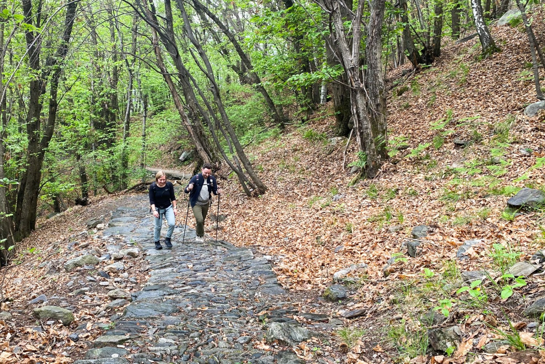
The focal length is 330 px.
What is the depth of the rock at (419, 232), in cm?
590.6
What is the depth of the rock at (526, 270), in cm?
359.4
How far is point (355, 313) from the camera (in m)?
4.555
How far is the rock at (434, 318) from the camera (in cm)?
356.8
